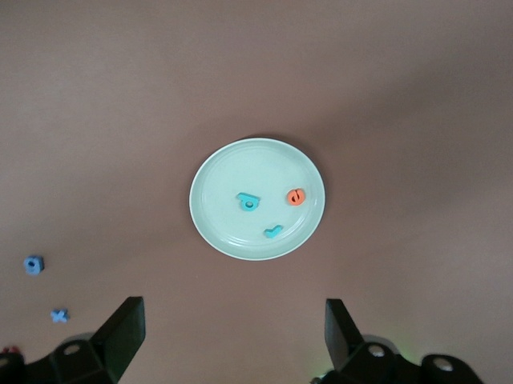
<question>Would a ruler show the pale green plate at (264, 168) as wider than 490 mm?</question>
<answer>no</answer>
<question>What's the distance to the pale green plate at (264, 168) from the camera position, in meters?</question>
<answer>0.454 m</answer>
